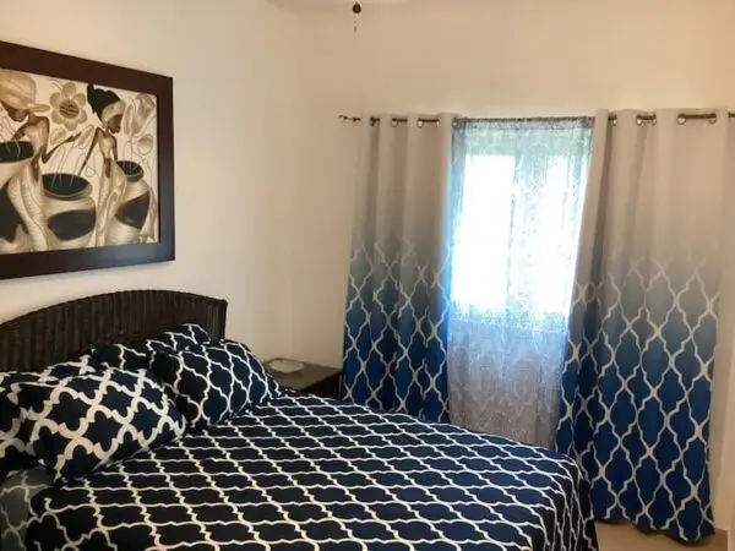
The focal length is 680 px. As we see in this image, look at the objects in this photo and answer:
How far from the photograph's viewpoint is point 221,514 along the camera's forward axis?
2037mm

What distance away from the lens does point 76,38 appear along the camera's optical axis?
2.64m

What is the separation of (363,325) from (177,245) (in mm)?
1092

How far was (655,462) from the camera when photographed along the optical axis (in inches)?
123

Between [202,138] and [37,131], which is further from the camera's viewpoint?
[202,138]

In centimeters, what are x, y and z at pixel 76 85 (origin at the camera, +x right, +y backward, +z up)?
(-112, -263, 74)

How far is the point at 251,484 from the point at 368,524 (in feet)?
1.46

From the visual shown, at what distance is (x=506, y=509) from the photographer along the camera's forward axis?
214 centimetres

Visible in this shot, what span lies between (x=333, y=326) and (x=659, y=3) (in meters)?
2.32

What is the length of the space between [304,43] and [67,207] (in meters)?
1.75

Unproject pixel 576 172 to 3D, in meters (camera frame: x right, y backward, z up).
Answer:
(0.97, -3.16, 0.48)

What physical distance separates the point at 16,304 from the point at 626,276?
256 cm

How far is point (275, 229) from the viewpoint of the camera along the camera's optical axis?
385cm

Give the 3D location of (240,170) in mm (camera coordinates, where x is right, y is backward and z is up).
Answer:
(-659, -3541, 545)

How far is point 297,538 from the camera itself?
193cm

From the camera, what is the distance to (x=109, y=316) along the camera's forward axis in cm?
282

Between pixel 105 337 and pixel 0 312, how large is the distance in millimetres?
432

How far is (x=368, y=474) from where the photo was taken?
2.34 m

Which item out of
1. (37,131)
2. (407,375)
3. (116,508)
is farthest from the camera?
(407,375)

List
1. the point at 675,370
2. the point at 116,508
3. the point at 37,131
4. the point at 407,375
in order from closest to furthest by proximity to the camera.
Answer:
the point at 116,508 → the point at 37,131 → the point at 675,370 → the point at 407,375

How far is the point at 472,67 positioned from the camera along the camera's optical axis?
134 inches

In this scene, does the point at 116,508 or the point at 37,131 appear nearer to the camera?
the point at 116,508

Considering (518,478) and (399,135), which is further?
(399,135)
